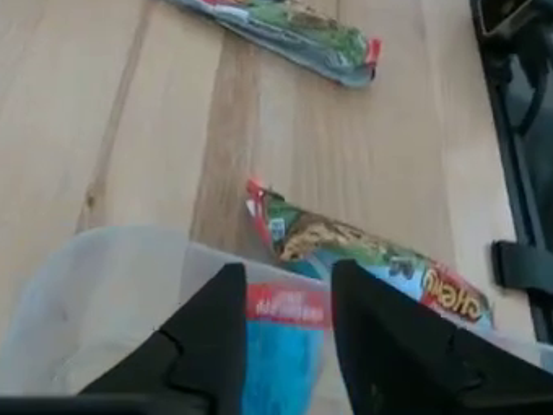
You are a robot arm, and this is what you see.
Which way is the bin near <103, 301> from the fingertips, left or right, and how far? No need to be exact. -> 63 mm left.
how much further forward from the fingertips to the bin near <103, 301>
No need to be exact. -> 82 mm.
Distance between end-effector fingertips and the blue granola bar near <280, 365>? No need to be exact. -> 39 mm.
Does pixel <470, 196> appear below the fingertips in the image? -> No.
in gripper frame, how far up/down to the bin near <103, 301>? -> 58 mm down.
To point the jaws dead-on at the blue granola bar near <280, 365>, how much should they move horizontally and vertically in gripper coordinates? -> 1 mm right, then 36 mm down.
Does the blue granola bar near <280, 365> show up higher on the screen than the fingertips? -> No.
